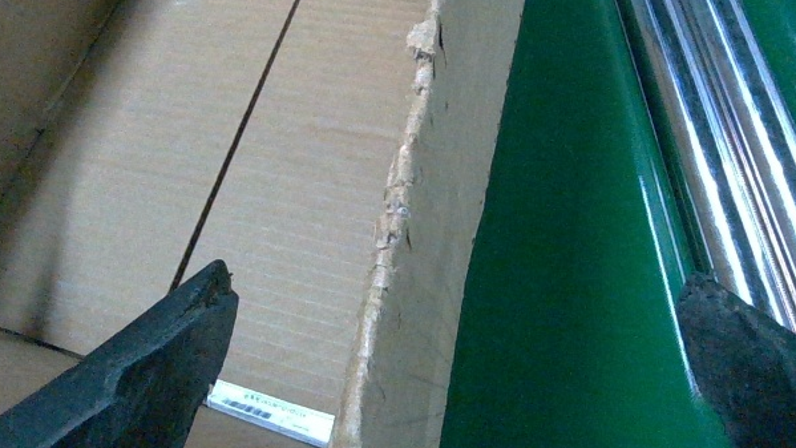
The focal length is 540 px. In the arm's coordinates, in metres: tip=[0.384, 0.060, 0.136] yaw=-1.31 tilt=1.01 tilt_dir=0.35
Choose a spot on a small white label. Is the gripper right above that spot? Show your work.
Small white label: at (271, 411)
Where the gripper would land: (477, 374)
Error right in the picture ≈ -0.098 m
Error up in the picture ≈ -0.018 m
Picture right, in the arm's axes = (cos(yaw), sin(yaw)) = (cos(-1.31), sin(-1.31)) = (0.258, -0.966)
Picture up, in the arm's axes = (-sin(yaw), cos(yaw)) = (0.966, 0.258)
Move = error right × picture right + error up × picture up = -0.098 × (0.258, -0.966) + (-0.018) × (0.966, 0.258) = (-0.043, 0.090) m
Target = tip + move = (0.384, 0.060) + (-0.043, 0.090) = (0.341, 0.150) m
Distance to move = √((-0.043)² + 0.090²) = 0.100 m
Lined up (within 0.02 m)? 0.100 ≥ 0.02, so no
